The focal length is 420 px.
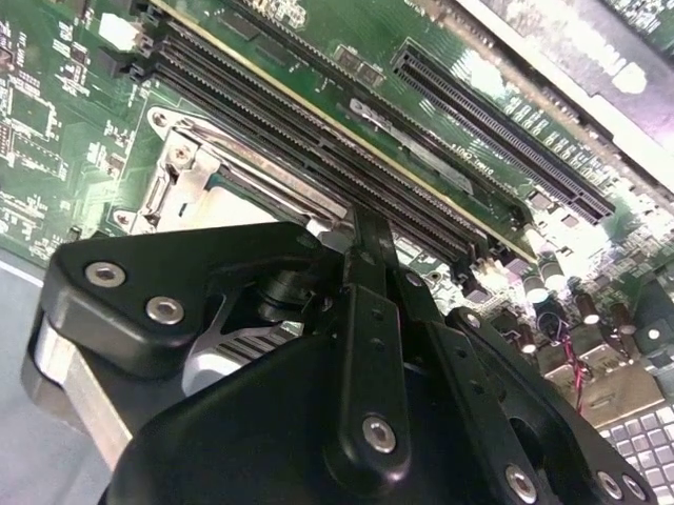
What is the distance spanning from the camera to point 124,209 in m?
0.185

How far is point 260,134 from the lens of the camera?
149 millimetres

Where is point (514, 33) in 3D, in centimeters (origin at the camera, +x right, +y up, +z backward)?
(2.6, 3.2, -6.1)

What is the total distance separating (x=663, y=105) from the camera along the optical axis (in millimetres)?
64

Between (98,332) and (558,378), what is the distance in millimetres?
192

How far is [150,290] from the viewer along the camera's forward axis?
0.239ft

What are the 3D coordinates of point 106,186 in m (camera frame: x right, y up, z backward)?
(-0.099, 0.028, -0.179)

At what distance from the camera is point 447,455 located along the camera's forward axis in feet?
0.239

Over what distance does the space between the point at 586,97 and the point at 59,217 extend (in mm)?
213

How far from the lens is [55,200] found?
0.188m

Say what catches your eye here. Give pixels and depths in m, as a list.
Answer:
- motherboard [62, 115]: 0.160 m

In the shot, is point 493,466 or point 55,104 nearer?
point 493,466

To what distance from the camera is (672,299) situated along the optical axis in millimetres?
159

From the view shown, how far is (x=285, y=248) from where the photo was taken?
0.109m

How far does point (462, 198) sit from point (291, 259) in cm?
7.6

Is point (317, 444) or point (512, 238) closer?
point (317, 444)

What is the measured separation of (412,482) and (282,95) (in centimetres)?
12.2

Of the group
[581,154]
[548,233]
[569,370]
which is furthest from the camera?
[569,370]
